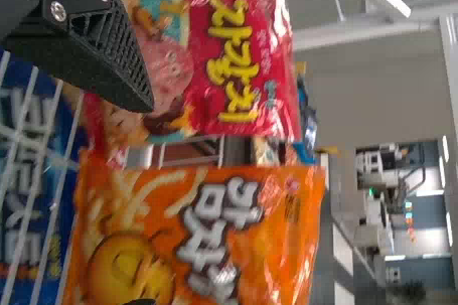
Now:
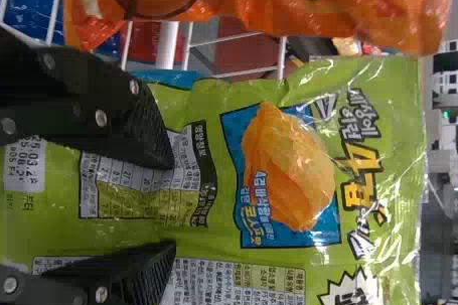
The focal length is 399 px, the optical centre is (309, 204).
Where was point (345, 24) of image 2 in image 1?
out of view
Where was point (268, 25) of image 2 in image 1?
out of view
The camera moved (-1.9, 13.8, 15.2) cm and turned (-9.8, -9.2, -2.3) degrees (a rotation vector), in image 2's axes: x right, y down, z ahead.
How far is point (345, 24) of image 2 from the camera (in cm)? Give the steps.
In image 1: out of view, so can't triangulate
Estimated depth ≈ 20.3 cm
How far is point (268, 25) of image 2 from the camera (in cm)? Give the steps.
In image 1: out of view, so can't triangulate
Estimated depth ≈ 22.1 cm
